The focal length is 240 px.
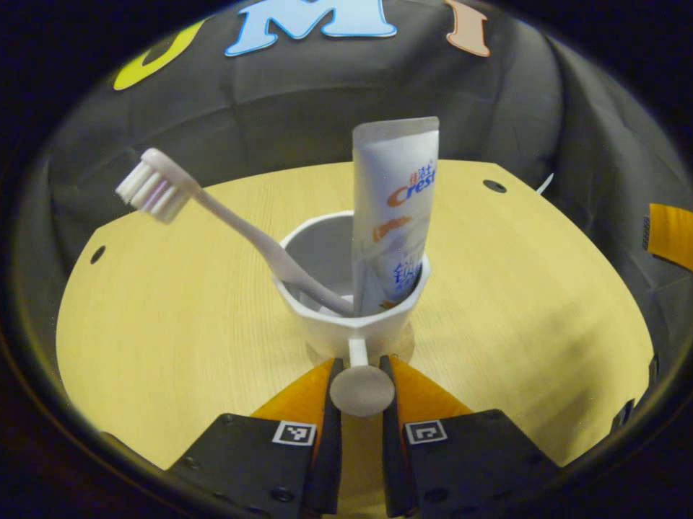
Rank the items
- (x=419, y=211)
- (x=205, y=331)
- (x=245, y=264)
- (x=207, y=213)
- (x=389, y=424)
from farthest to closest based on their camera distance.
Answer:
(x=207, y=213) → (x=245, y=264) → (x=205, y=331) → (x=419, y=211) → (x=389, y=424)

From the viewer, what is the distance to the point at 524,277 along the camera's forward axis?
23.4 cm

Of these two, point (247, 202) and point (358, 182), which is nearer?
point (358, 182)

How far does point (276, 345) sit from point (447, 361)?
0.15m

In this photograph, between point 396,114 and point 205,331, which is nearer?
point 205,331

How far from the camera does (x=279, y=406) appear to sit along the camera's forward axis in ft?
0.27

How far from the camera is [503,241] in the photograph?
0.28 meters

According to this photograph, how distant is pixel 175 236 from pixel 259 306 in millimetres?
241

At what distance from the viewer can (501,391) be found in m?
0.14

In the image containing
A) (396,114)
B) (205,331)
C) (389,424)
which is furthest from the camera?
(396,114)

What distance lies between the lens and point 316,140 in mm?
458

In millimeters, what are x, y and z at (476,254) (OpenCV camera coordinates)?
(167, -8, 264)

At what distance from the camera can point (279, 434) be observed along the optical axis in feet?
0.19

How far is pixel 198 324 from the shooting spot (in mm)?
209

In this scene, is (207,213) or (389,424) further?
(207,213)

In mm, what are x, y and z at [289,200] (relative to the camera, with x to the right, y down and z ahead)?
(-93, -110, 360)

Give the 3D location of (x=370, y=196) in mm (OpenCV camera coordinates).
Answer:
(10, -29, 91)

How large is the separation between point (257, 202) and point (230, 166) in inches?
8.36

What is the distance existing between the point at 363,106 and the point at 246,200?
1.118ft

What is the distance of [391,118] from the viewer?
435 millimetres

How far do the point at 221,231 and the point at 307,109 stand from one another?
0.34 meters

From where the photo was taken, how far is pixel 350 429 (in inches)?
5.12

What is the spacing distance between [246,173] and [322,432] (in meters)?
0.57
